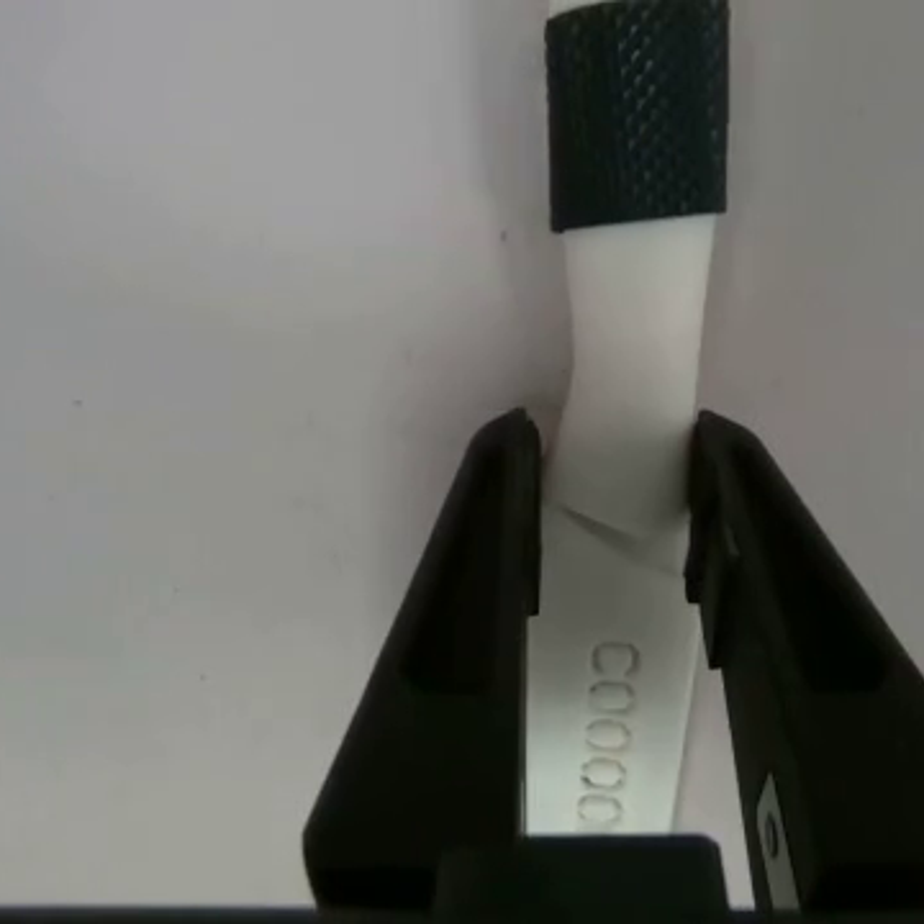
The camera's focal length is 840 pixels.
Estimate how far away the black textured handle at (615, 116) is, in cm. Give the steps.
Real size: about 2.3 cm
Edge pixels: (547, 116), (727, 116)
Size in pixels = 727 - 547 = 180 px
Depth = focal length * real size / size in pixels = 840 * 2.3 / 180 = 10.7 cm
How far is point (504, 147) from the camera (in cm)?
11.2
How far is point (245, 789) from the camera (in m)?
0.137
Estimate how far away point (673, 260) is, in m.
0.108
